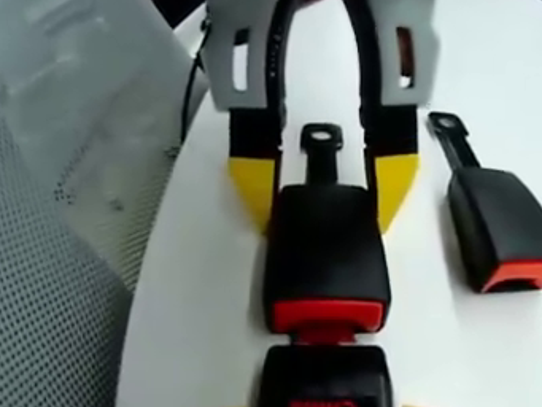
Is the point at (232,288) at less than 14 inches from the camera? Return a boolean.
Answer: true
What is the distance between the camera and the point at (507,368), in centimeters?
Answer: Roughly 11.4 centimeters from the viewpoint.
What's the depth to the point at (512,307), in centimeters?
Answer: Depth: 13.3 centimeters.
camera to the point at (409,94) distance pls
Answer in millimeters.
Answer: The depth is 129 millimeters.
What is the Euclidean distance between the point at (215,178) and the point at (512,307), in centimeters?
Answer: Close to 19.1 centimeters.
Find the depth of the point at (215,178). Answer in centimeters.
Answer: It's about 21.7 centimeters away.
